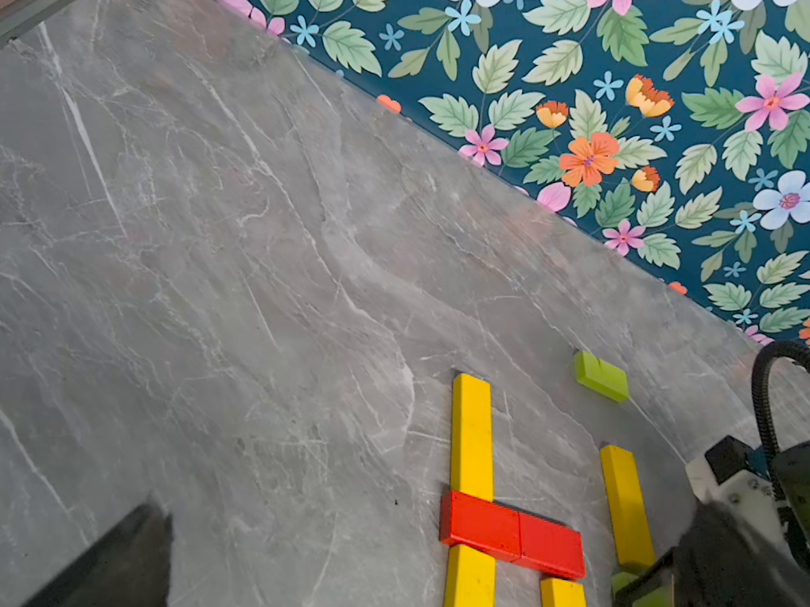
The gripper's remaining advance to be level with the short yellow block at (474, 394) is 0.266 meters.
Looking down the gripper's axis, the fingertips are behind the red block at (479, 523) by 0.181 meters.
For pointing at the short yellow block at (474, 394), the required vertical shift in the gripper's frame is down.
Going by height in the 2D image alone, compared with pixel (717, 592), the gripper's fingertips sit higher.
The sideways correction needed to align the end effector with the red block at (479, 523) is 0.026 meters right.
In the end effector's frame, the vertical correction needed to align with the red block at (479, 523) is 0.251 meters down.
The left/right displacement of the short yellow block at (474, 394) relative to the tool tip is 0.026 meters right.
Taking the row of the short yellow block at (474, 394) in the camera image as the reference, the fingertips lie below it.
